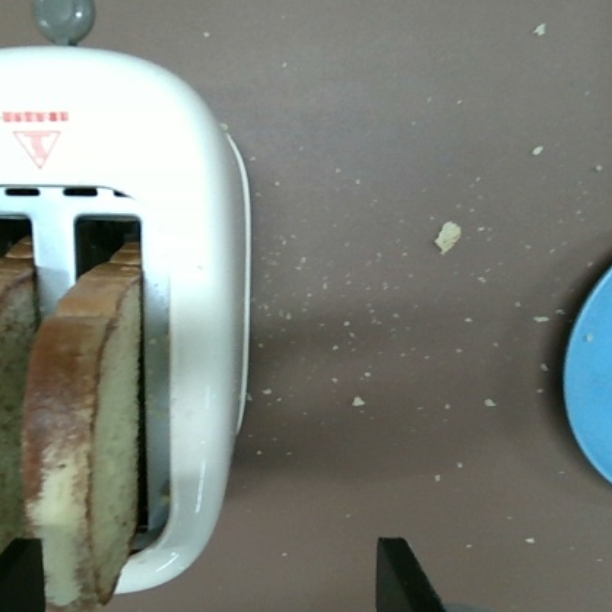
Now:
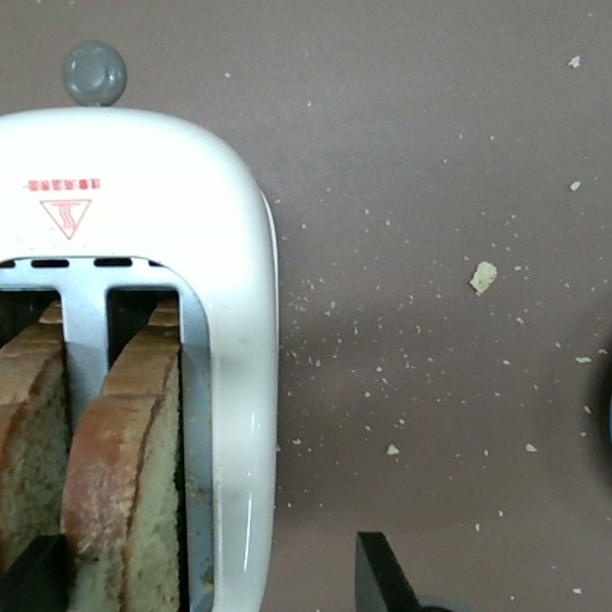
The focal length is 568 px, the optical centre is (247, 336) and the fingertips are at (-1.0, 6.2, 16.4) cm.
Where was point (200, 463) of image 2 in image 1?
[159, 383]
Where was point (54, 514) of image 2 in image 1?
[13, 436]
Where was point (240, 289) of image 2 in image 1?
[197, 220]
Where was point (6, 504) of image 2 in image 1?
out of view
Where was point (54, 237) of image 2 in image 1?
[26, 166]
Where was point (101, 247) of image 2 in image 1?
[69, 177]
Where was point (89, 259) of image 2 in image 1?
[59, 188]
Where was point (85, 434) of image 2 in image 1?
[43, 348]
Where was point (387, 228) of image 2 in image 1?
[357, 187]
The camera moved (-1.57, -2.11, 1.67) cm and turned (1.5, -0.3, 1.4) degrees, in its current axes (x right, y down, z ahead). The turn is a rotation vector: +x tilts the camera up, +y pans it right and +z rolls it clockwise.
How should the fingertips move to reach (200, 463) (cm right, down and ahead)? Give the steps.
In image 1: (159, 383)
Lens distortion: small
Corrected for the turn = (159, 383) rotated by (-1.5, 0.3, -1.4) degrees = (163, 400)
Disparity in y = 400 - 463 = -63 px
Pixels from centre = 400 - 336 = 64 px
Depth = (focal length · move down - pixels from centre · move ahead) / disparity = (568 · (-2.11) - 64 · 1.67) / (-63) = (-1198.48 - 106.88) / (-63) = -1305.36 / (-63) = 20.7 cm
Right of the camera = (x - centre x) · depth / focal length = (200 - 247) · 20.7 / 568 = -1.7 cm
Down from the camera = (y - centre y) · depth / focal length = (463 - 336) · 20.7 / 568 = 4.6 cm
From the fingertips = (right, down, depth) - fingertips = (-1.7, 4.6, 20.7) - (-1.0, 6.2, 16.4) = (-0.7, -1.6, 4.3) cm
Is that point where the fingertips would close? no
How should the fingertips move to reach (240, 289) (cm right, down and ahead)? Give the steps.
In image 1: (197, 220)
Lens distortion: small
Corrected for the turn = (197, 220) rotated by (-1.5, 0.3, -1.4) degrees = (198, 237)
Disparity in y = 237 - 289 = -52 px
Pixels from centre = 237 - 336 = -99 px
Depth = (focal length · move down - pixels from centre · move ahead) / disparity = (568 · (-2.11) - (-99) · 1.67) / (-52) = (-1198.48 - (-165.33)) / (-52) = -1033.15 / (-52) = 19.9 cm
Right of the camera = (x - centre x) · depth / focal length = (240 - 247) · 19.9 / 568 = -0.2 cm
Down from the camera = (y - centre y) · depth / focal length = (289 - 336) · 19.9 / 568 = -1.6 cm
From the fingertips = (right, down, depth) - fingertips = (-0.2, -1.6, 19.9) - (-1.0, 6.2, 16.4) = (0.8, -7.8, 3.5) cm
Is that point where the fingertips would close? no
